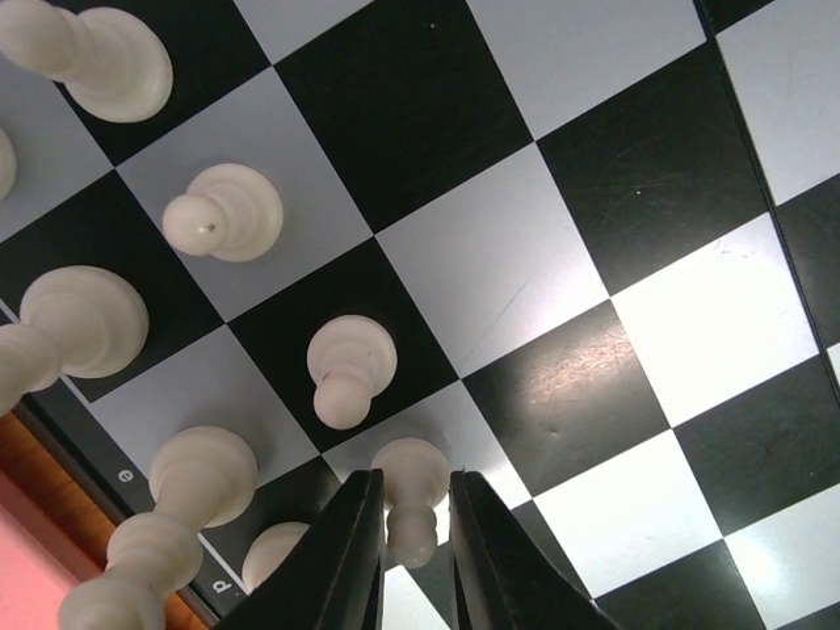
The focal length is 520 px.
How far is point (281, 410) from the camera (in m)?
0.098
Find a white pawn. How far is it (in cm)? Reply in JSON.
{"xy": [229, 215], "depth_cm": 7.0}
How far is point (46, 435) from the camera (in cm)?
9.8
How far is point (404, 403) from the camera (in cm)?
9.9
